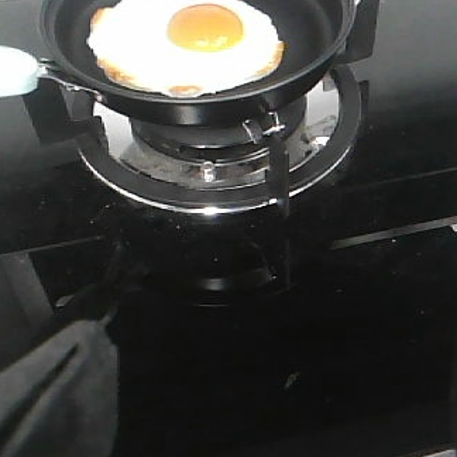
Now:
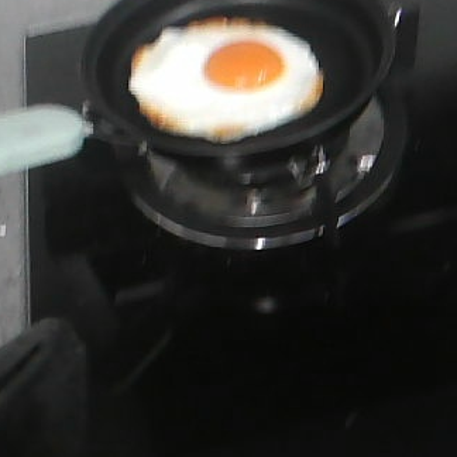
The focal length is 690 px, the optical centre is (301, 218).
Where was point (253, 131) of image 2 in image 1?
[210, 90]
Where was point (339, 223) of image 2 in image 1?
[291, 193]
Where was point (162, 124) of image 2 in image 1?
[119, 77]
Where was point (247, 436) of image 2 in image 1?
[186, 395]
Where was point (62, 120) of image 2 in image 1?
[17, 58]
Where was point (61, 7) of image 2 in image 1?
out of view
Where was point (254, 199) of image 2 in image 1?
[208, 171]
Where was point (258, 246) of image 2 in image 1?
[210, 211]
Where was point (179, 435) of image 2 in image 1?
[116, 392]
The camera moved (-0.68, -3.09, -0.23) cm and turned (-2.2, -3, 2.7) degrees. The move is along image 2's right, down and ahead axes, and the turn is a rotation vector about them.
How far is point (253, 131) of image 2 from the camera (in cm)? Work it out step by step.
Match in image 1: (210, 90)
Lens distortion: small
Corrected for the turn = (210, 90) rotated by (2.2, 3, -2.7) degrees = (239, 67)
Shift in y = 67 - 131 = -64 px
Pixels from centre = 67 - 218 = -151 px
Depth = (focal length · move down - pixels from centre · move ahead) / shift = (690 · (-3.09) - (-151) · (-0.23)) / (-64) = (-2132.1 - 34.73) / (-64) = -2166.83 / (-64) = 33.9 cm
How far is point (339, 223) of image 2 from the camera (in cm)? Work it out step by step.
Match in image 1: (291, 193)
Lens distortion: small
Corrected for the turn = (291, 193) rotated by (2.2, 3, -2.7) degrees = (325, 166)
Shift in y = 166 - 223 = -57 px
Pixels from centre = 166 - 218 = -52 px
Depth = (focal length · move down - pixels from centre · move ahead) / shift = (690 · (-3.09) - (-52) · (-0.23)) / (-57) = (-2132.1 - 11.96) / (-57) = -2144.06 / (-57) = 37.6 cm
